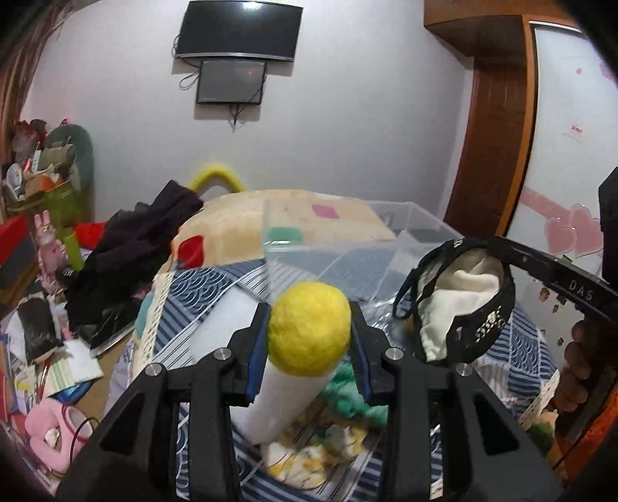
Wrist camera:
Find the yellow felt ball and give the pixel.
column 309, row 328

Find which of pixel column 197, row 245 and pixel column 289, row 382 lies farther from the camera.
Pixel column 197, row 245 is farther.

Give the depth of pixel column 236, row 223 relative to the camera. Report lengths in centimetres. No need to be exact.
Maybe 59 centimetres.

